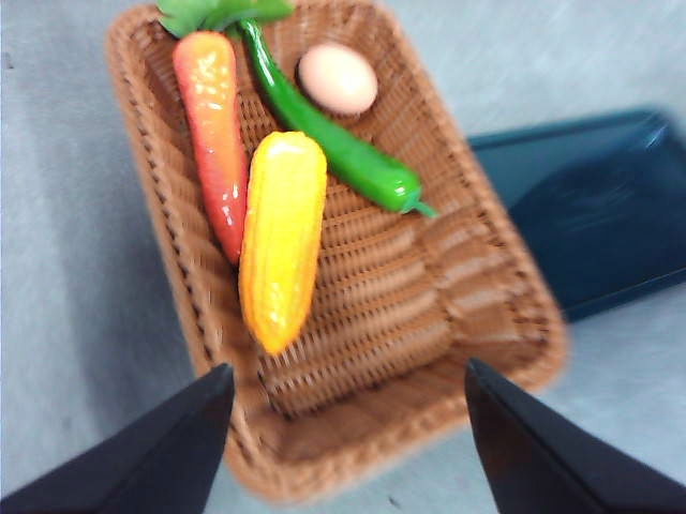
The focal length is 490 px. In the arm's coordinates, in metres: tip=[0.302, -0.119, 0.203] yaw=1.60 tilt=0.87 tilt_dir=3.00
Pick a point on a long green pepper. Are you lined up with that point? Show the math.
Long green pepper: pixel (331, 145)
Spot straight below the gripper: (301, 445)
Error right in the picture ~ 0.013 m
Error up in the picture ~ 0.194 m
Picture right, in the arm's axes = (cos(yaw), sin(yaw)) = (cos(1.60), sin(1.60)) = (-0.029, 1.000)
Picture up, in the arm's axes = (-sin(yaw), cos(yaw)) = (-1.000, -0.029)
Move = error right * picture right + error up * picture up = 0.013 * (-0.029, 1.000) + 0.194 * (-1.000, -0.029) = (-0.194, 0.007) m
New position = tip + move = (0.302, -0.119) + (-0.194, 0.007) = (0.108, -0.112) m
Length of the move = sqrt((-0.194)**2 + 0.007**2) = 0.194 m
Lined up (within 0.02 m)? 0.194 >= 0.02, so no
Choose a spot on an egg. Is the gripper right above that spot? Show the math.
Egg: pixel (338, 78)
Spot straight below the gripper: (301, 445)
Error right in the picture ~ 0.015 m
Error up in the picture ~ 0.245 m
Picture right, in the arm's axes = (cos(yaw), sin(yaw)) = (cos(1.60), sin(1.60)) = (-0.029, 1.000)
Picture up, in the arm's axes = (-sin(yaw), cos(yaw)) = (-1.000, -0.029)
Move = error right * picture right + error up * picture up = 0.015 * (-0.029, 1.000) + 0.245 * (-1.000, -0.029) = (-0.245, 0.008) m
New position = tip + move = (0.302, -0.119) + (-0.245, 0.008) = (0.057, -0.111) m
Length of the move = sqrt((-0.245)**2 + 0.008**2) = 0.245 m
Lined up (within 0.02 m)? 0.245 >= 0.02, so no
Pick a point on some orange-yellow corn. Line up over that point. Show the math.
Orange-yellow corn: pixel (280, 241)
Spot straight below the gripper: (301, 445)
Error right in the picture ~ -0.018 m
Error up in the picture ~ 0.105 m
Picture right, in the arm's axes = (cos(yaw), sin(yaw)) = (cos(1.60), sin(1.60)) = (-0.029, 1.000)
Picture up, in the arm's axes = (-sin(yaw), cos(yaw)) = (-1.000, -0.029)
Move = error right * picture right + error up * picture up = -0.018 * (-0.029, 1.000) + 0.105 * (-1.000, -0.029) = (-0.104, -0.021) m
New position = tip + move = (0.302, -0.119) + (-0.104, -0.021) = (0.198, -0.140) m
Length of the move = sqrt((-0.104)**2 + (-0.021)**2) = 0.106 m
Lined up before moving (within 0.02 m)? 0.106 >= 0.02, so no
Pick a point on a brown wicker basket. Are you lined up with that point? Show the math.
Brown wicker basket: pixel (398, 311)
Spot straight below the gripper: (301, 445)
Error right in the picture ~ 0.065 m
Error up in the picture ~ 0.089 m
Picture right, in the arm's axes = (cos(yaw), sin(yaw)) = (cos(1.60), sin(1.60)) = (-0.029, 1.000)
Picture up, in the arm's axes = (-sin(yaw), cos(yaw)) = (-1.000, -0.029)
Move = error right * picture right + error up * picture up = 0.065 * (-0.029, 1.000) + 0.089 * (-1.000, -0.029) = (-0.091, 0.062) m
New position = tip + move = (0.302, -0.119) + (-0.091, 0.062) = (0.211, -0.057) m
Length of the move = sqrt((-0.091)**2 + 0.062**2) = 0.110 m
Lined up (within 0.02 m)? 0.110 >= 0.02, so no
